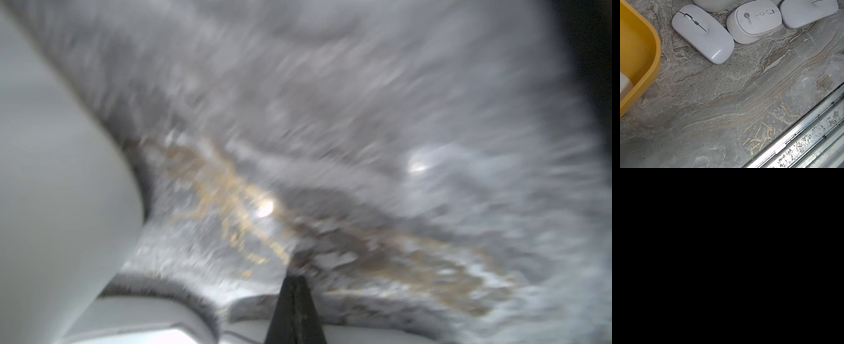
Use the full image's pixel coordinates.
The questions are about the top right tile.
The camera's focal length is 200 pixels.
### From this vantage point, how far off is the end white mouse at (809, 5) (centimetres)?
35.9 centimetres

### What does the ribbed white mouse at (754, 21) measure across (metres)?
0.060 metres

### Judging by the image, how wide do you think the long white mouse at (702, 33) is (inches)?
2.2 inches

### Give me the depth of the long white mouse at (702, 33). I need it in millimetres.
320 millimetres

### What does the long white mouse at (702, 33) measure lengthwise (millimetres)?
110 millimetres

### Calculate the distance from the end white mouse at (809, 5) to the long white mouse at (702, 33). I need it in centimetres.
20.2 centimetres

